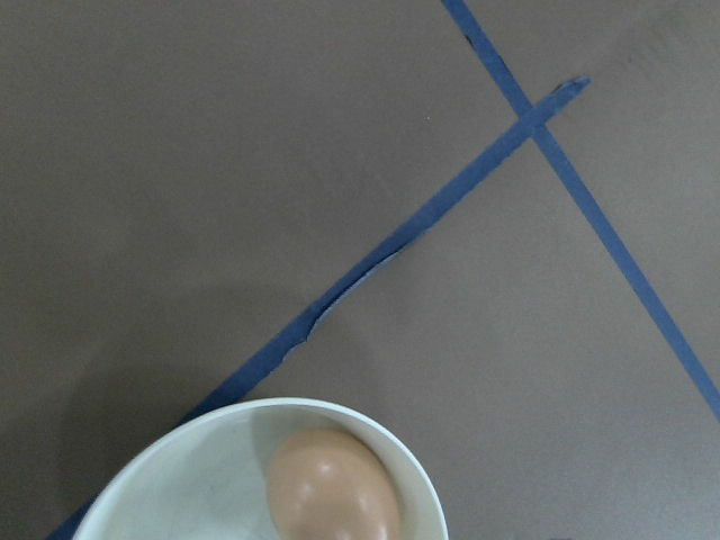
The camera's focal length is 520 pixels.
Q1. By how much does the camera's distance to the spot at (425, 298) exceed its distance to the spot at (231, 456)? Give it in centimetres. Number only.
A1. 3.5

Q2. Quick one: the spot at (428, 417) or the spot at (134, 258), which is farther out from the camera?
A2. spot at (428, 417)

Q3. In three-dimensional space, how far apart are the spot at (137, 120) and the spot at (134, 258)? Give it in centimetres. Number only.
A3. 5.0

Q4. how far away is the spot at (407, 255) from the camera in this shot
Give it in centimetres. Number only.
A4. 22.6

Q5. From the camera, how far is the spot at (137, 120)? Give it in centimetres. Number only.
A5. 19.1

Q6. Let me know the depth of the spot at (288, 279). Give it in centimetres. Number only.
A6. 20.9

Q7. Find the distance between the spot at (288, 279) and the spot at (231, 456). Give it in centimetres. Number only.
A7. 7.0

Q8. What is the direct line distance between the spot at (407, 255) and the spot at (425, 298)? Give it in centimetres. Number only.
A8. 2.0

